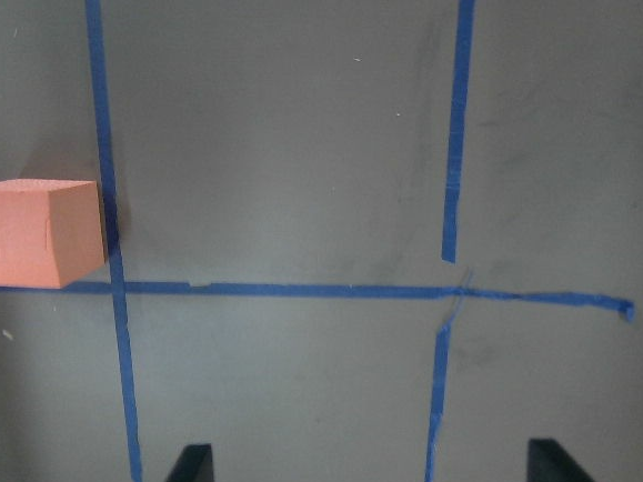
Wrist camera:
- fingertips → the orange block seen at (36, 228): 26.0 centimeters
